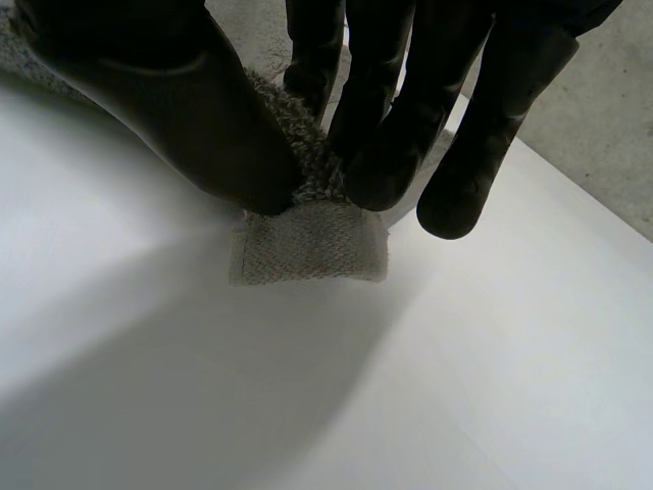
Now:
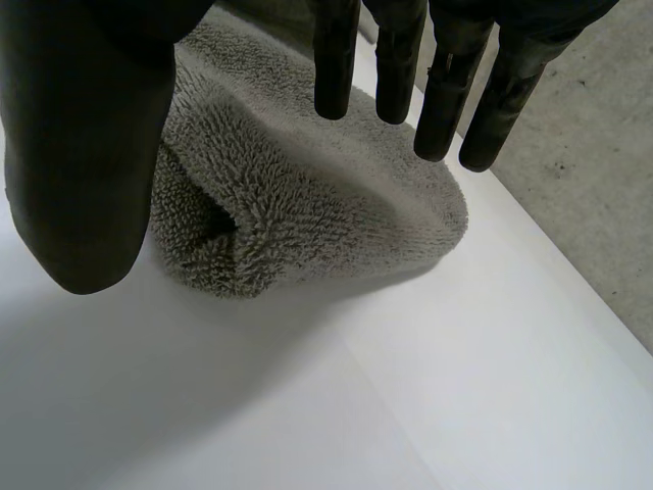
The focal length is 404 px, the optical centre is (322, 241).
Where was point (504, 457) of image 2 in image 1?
[436, 305]
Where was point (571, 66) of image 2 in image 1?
out of view
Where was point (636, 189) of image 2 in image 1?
[589, 63]
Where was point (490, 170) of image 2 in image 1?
hidden
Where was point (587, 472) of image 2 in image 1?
[536, 315]
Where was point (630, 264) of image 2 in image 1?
[597, 142]
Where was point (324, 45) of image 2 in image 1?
moved
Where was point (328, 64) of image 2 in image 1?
moved
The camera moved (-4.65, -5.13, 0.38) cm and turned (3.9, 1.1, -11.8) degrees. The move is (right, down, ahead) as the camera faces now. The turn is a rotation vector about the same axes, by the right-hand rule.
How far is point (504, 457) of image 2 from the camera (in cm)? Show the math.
Match in image 1: (436, 305)
Lens distortion: small
Corrected for the turn = (436, 305) rotated by (-3.9, -1.1, 11.8) degrees = (411, 355)
Disparity in y = 355 - 457 = -102 px
Pixels from centre = 355 - 241 = 114 px
Depth = (focal length * move down - pixels from centre * move ahead) / disparity = (404 * (-5.13) - 114 * 0.38) / (-102) = (-2072.52 - 43.32) / (-102) = -2115.84 / (-102) = 20.7 cm
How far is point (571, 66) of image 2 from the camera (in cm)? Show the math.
Match in image 1: out of view, so can't triangulate
Depth by eye: about 55.9 cm
